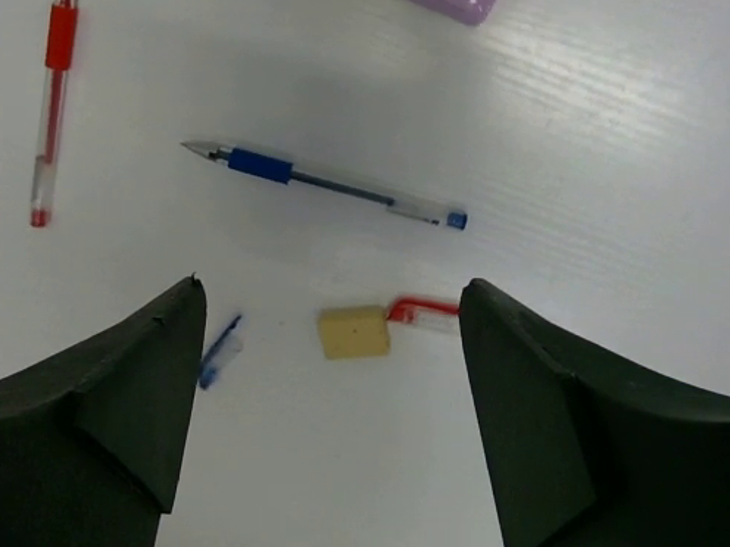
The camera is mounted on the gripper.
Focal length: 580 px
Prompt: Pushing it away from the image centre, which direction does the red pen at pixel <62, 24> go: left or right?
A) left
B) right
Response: A) left

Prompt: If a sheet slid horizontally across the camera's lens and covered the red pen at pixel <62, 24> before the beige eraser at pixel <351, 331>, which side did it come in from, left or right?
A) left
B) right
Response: A) left

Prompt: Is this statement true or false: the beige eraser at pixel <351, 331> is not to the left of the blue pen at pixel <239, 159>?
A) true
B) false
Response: A) true

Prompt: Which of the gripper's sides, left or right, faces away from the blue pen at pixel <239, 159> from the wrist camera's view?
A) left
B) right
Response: B) right

